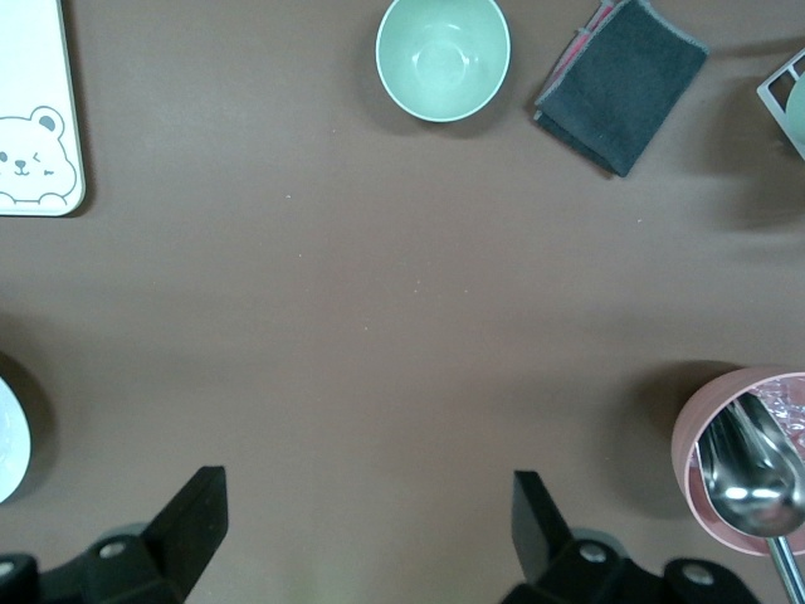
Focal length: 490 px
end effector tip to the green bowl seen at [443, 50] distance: 17.3 inches
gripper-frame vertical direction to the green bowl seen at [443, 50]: up
